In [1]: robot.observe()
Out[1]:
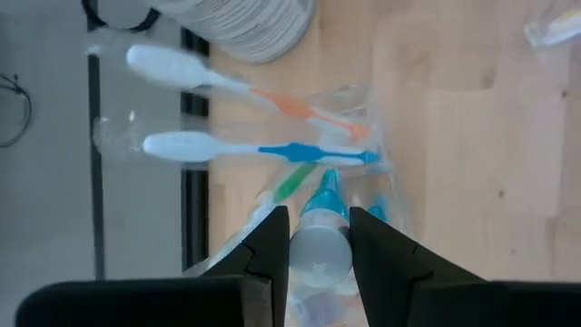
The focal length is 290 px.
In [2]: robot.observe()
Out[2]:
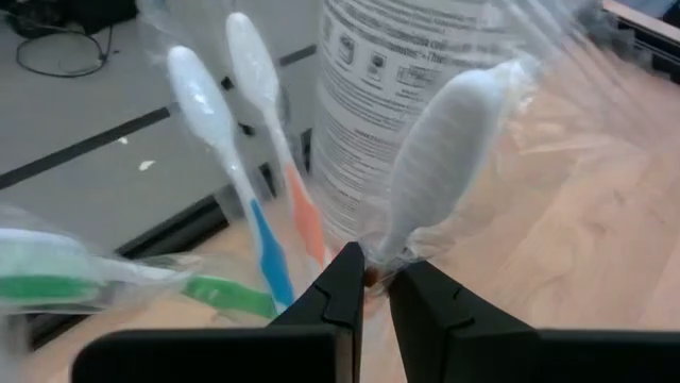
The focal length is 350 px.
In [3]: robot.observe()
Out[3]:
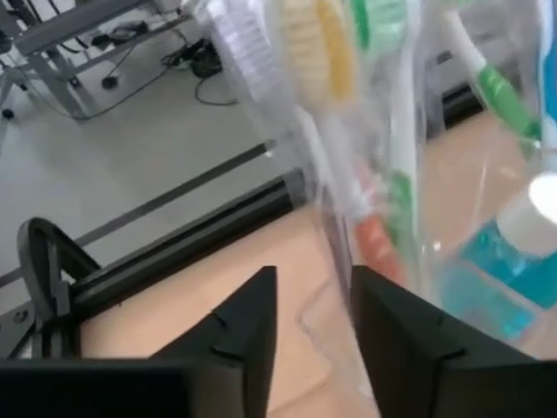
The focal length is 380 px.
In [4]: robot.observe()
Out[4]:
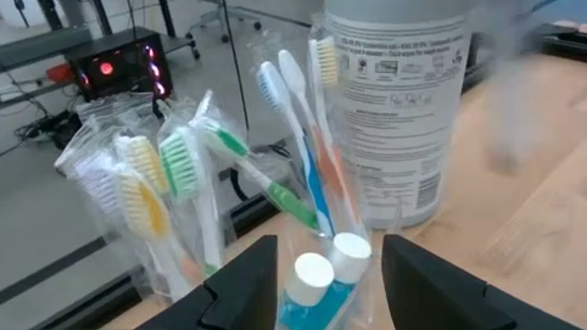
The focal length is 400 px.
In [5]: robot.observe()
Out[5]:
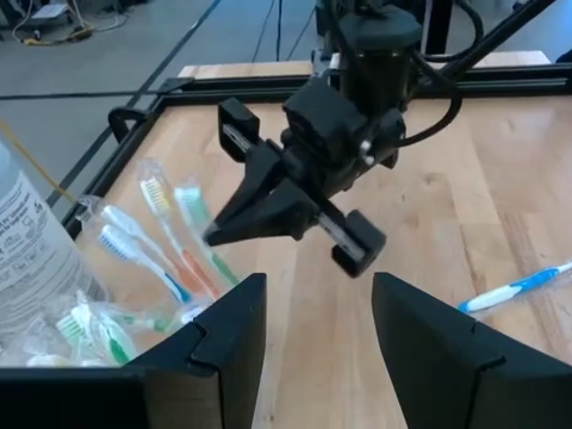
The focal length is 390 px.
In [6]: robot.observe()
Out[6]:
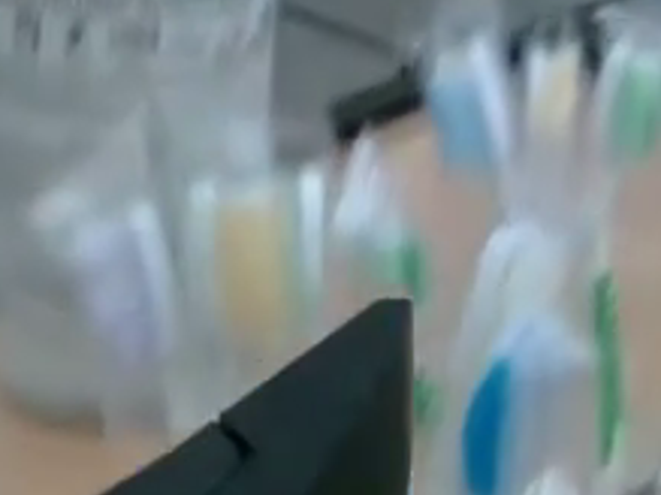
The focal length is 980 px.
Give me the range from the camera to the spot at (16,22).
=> 301 mm, roughly.
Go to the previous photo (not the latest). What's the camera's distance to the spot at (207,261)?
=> Roughly 315 mm.
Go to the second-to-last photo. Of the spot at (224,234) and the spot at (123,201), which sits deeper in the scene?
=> The spot at (123,201) is further away.
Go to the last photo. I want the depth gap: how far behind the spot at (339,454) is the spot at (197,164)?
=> I'd say 261 mm.
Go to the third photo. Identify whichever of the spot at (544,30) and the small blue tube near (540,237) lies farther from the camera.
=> The more distant is the spot at (544,30).
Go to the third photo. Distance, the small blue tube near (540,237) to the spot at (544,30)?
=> Estimated: 88 mm.
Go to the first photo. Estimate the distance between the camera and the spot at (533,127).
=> The camera is 220 mm from the spot at (533,127).
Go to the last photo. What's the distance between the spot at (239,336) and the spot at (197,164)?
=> They're about 164 mm apart.
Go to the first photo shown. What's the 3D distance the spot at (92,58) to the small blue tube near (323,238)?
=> About 1708 mm.
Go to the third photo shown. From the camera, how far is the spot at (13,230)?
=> Looks like 1787 mm.
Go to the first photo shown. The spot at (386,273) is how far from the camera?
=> Its depth is about 72 mm.
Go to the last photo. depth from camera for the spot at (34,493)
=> It's 352 mm away.
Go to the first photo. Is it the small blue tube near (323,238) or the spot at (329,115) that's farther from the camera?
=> Looks like the spot at (329,115).
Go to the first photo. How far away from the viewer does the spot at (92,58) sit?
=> 1391 mm from the camera.
